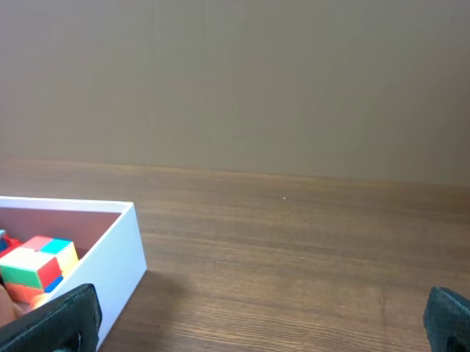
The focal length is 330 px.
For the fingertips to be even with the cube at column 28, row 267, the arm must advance 17.9 centimetres.
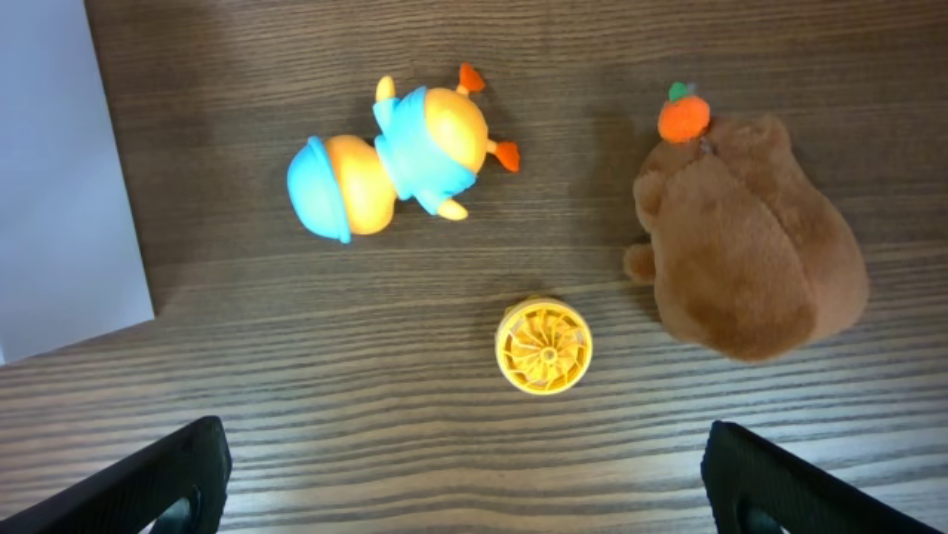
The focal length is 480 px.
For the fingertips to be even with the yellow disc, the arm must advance 14.1 centimetres.
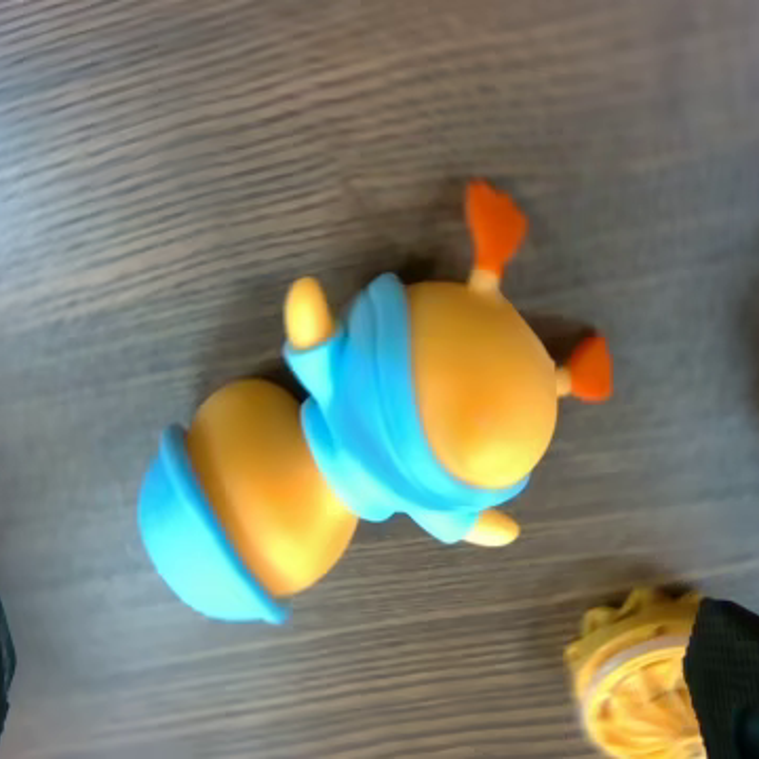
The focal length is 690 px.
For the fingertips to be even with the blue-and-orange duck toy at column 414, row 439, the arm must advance 4.4 centimetres.
